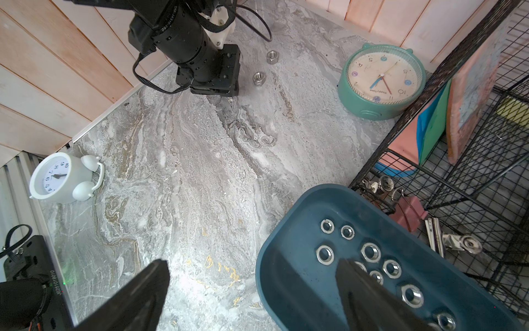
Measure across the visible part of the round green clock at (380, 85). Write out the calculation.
Real size ≈ 12.7 cm
Endpoints: (374, 120), (389, 45)
Size in the image = √((389 − 374)² + (120 − 45)²) = 76 px
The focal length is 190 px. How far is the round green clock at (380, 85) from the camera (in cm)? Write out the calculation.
Depth = focal length × real size / size in the image = 190 × 12.7 / 76 = 31.8 cm
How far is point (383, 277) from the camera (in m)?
0.25
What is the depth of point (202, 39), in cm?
23.6
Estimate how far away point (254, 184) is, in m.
0.32
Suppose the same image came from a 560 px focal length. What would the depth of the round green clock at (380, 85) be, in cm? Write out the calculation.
Depth = focal length × real size / size in the image = 560 × 12.7 / 76 = 93.6 cm
